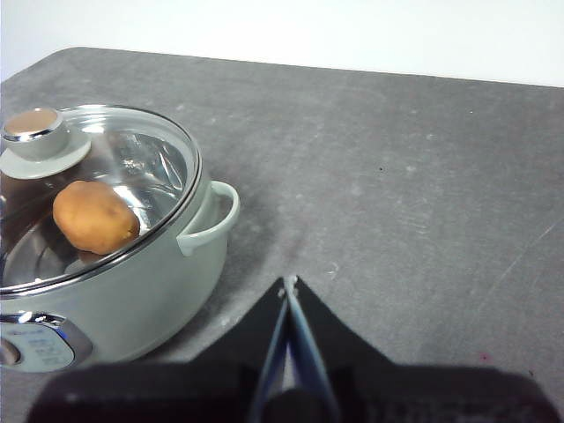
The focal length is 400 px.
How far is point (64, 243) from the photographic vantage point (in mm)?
423

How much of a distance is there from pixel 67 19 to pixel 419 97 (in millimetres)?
798

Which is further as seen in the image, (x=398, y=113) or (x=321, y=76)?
(x=321, y=76)

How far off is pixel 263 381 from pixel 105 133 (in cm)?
40.3

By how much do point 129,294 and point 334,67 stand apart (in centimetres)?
62.6

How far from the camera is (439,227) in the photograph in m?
0.460

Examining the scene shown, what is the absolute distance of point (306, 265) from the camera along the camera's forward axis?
435 millimetres

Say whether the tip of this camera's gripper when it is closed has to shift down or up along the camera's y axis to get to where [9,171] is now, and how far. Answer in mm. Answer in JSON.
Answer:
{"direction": "up", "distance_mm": 56}

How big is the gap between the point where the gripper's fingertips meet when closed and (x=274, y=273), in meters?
0.301

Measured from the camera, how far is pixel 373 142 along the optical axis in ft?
1.935

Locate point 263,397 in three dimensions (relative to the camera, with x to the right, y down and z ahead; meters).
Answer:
(-0.005, 0.038, 0.081)

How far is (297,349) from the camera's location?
0.348ft

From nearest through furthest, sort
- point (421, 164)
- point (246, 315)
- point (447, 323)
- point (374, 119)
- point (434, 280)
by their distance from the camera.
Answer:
point (246, 315), point (447, 323), point (434, 280), point (421, 164), point (374, 119)

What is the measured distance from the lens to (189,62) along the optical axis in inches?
33.11

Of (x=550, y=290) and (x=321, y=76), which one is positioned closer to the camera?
(x=550, y=290)

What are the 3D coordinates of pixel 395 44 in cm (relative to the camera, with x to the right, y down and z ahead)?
(19.0, -29.6, 71.3)

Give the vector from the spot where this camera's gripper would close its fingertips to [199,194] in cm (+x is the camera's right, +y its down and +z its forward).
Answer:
(-7.6, -3.9, 20.4)

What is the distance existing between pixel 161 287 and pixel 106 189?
0.444 feet

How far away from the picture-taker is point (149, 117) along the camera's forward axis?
0.410 m

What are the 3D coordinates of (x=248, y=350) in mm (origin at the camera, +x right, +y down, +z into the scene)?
(-9, 29, 83)

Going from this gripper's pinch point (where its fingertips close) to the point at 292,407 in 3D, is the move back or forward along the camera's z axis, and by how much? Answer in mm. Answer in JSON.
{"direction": "back", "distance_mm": 40}

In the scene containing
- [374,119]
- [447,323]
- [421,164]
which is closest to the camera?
[447,323]

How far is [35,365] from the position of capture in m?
0.300

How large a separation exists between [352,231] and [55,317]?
307 millimetres

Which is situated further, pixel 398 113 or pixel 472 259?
pixel 398 113

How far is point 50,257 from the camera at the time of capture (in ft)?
1.360

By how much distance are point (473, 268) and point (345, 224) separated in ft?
0.474
